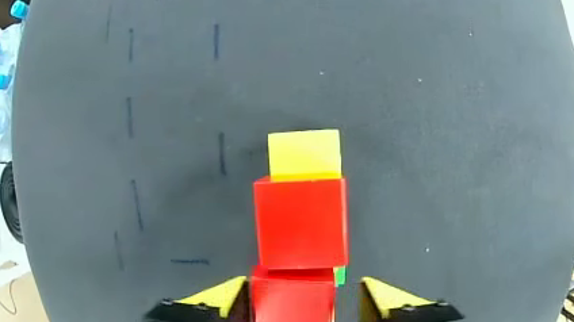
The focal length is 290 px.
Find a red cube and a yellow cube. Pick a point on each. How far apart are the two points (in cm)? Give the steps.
Red cube: at (299, 214), depth ~ 9.1 cm
Yellow cube: at (299, 154), depth ~ 11.9 cm
Difference across the image ~ 2.1 cm
Depth difference = 11.9 - 9.1 = 2.8 cm
Distance = sqrt(difference across the image**2 + depth difference**2) = sqrt(2.1**2 + 2.8**2) = 3.5 cm
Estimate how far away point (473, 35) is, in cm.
19.6
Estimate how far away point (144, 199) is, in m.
0.214
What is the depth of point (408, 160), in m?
0.207
